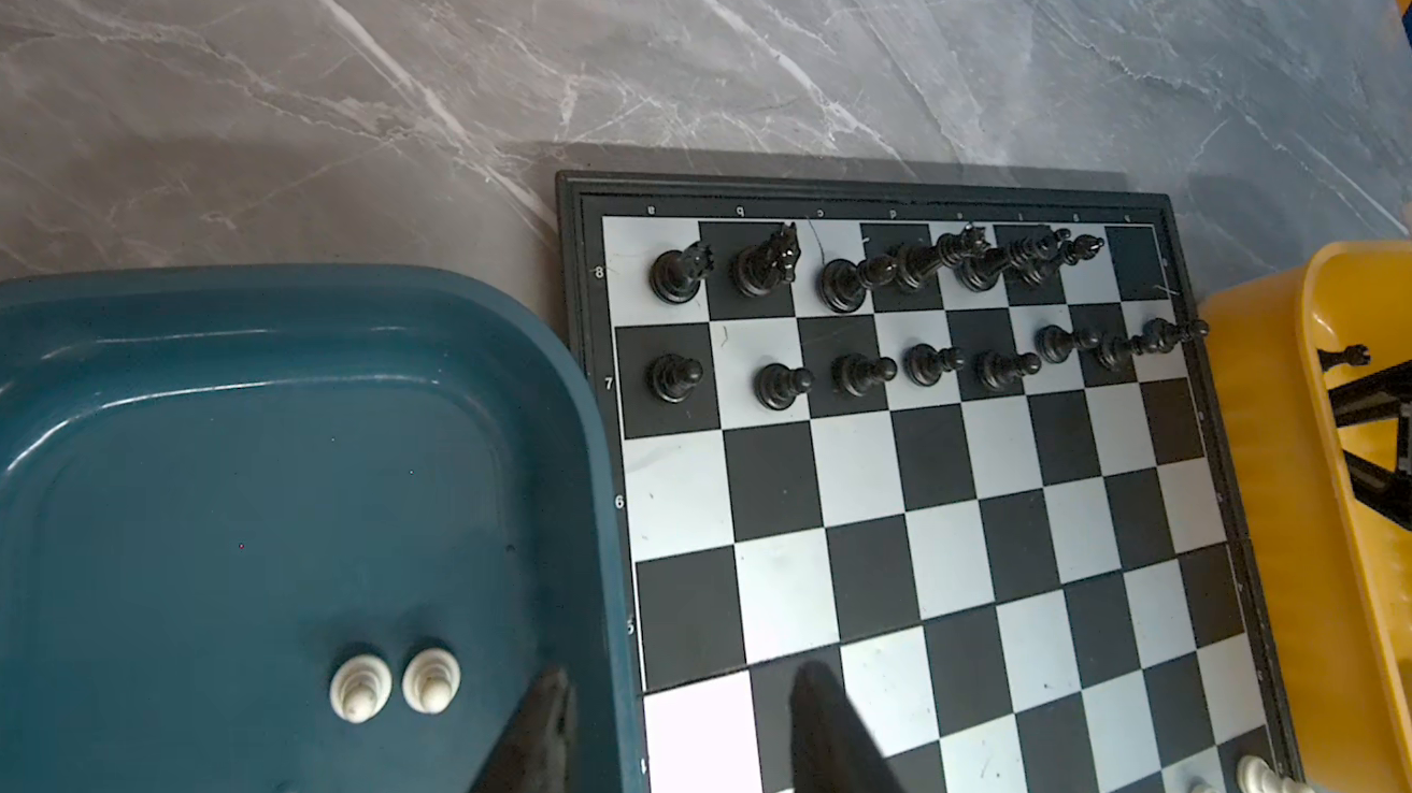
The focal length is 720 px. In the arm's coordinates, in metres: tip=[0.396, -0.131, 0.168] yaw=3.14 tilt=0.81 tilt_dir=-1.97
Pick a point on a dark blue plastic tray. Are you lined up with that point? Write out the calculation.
Dark blue plastic tray: at (61, 532)
Where the gripper would land if lowered straight down: (499, 594)
Gap right in the image ≈ -0.114 m
Gap up in the image ≈ 0.019 m
Image right, in the arm's axes = (cos(yaw), sin(yaw)) = (cos(3.14), sin(3.14)) = (-1.000, 0.002)
Image up, in the arm's axes = (-sin(yaw), cos(yaw)) = (-0.002, -1.000)
Move = gap right * image right + gap up * image up = -0.114 * (-1.000, 0.002) + 0.019 * (-0.002, -1.000) = (0.114, -0.019) m
Goal = tip + move = (0.396, -0.131) + (0.114, -0.019) = (0.510, -0.150) m
Distance to move = sqrt(0.114^2 + (-0.019)^2) = 0.116 m
Lined up (within 0.02 m)? 0.116 >= 0.02, so no
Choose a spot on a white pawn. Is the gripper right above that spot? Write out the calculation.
White pawn: at (1259, 778)
Where the gripper would land if lowered straight down: (499, 594)
Gap right in the image ≈ 0.315 m
Gap up in the image ≈ -0.080 m
Image right, in the arm's axes = (cos(yaw), sin(yaw)) = (cos(3.14), sin(3.14)) = (-1.000, 0.002)
Image up, in the arm's axes = (-sin(yaw), cos(yaw)) = (-0.002, -1.000)
Move = gap right * image right + gap up * image up = 0.315 * (-1.000, 0.002) + (-0.080) * (-0.002, -1.000) = (-0.315, 0.081) m
Goal = tip + move = (0.396, -0.131) + (-0.315, 0.081) = (0.081, -0.050) m
Distance to move = sqrt((-0.315)^2 + 0.081^2) = 0.325 m
Lined up (within 0.02 m)? 0.325 >= 0.02, so no
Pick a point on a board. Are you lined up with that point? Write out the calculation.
Board: at (958, 541)
Where the gripper would land if lowered straight down: (499, 594)
Gap right in the image ≈ 0.170 m
Gap up in the image ≈ 0.011 m
Image right, in the arm's axes = (cos(yaw), sin(yaw)) = (cos(3.14), sin(3.14)) = (-1.000, 0.002)
Image up, in the arm's axes = (-sin(yaw), cos(yaw)) = (-0.002, -1.000)
Move = gap right * image right + gap up * image up = 0.170 * (-1.000, 0.002) + 0.011 * (-0.002, -1.000) = (-0.170, -0.011) m
Goal = tip + move = (0.396, -0.131) + (-0.170, -0.011) = (0.226, -0.142) m
Distance to move = sqrt((-0.170)^2 + (-0.011)^2) = 0.170 m
Lined up (within 0.02 m)? 0.170 >= 0.02, so no
